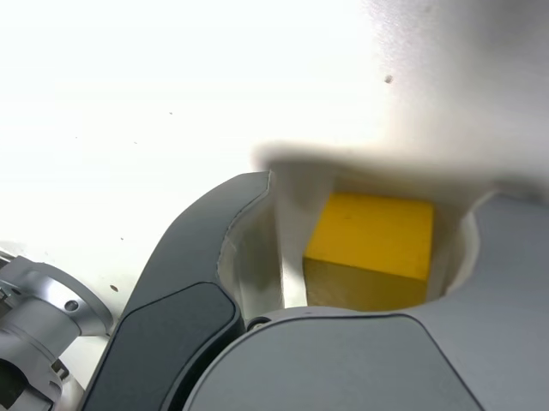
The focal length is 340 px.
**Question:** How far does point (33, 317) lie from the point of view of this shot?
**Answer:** 12.3 inches

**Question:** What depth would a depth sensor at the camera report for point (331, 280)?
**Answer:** 4.6 inches

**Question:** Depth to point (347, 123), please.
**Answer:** 4.8 inches

